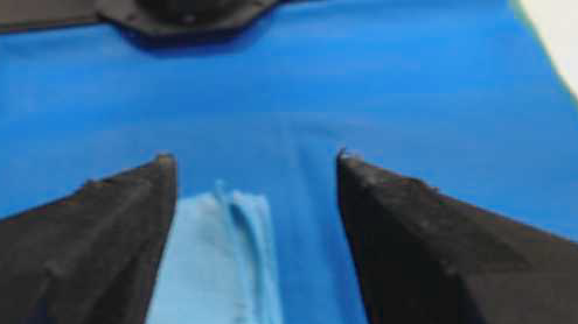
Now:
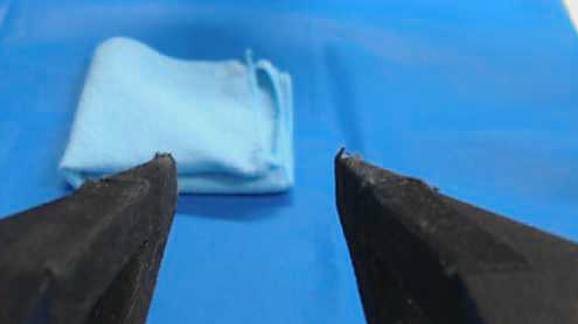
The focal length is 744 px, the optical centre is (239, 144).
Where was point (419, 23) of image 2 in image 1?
[394, 99]
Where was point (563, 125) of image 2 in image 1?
[560, 205]
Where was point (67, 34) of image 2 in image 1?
[31, 188]
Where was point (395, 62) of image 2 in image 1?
[374, 156]
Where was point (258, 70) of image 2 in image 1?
[233, 204]
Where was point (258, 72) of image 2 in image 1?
[233, 207]
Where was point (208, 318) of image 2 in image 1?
out of view
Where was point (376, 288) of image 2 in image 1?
on the gripper
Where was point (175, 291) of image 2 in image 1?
out of view
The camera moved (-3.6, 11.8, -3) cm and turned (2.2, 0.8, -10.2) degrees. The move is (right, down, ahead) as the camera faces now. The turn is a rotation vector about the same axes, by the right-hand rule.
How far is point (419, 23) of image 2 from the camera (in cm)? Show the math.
Match in image 1: (394, 99)
Lens distortion: small
With the camera's turn undone = (394, 99) rotated by (-2.2, -0.8, 10.2) degrees = (386, 155)
Parallax in y = 155 - 23 = 132 px
Pixels from centre = 155 - 144 = 11 px
Depth = (focal length * move down - pixels from centre * move ahead) / parallax = (744 * 11.8 - 11 * (-3)) / 132 = (8779.2 - (-33)) / 132 = 8812.2 / 132 = 66.8 cm
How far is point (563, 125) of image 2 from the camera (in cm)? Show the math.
Match in image 1: (560, 205)
Lens distortion: small
With the camera's turn undone = (560, 205) rotated by (-2.2, -0.8, 10.2) degrees = (531, 288)
Parallax in y = 288 - 125 = 163 px
Pixels from centre = 288 - 144 = 144 px
Depth = (focal length * move down - pixels from centre * move ahead) / parallax = (744 * 11.8 - 144 * (-3)) / 163 = (8779.2 - (-432)) / 163 = 9211.2 / 163 = 56.5 cm
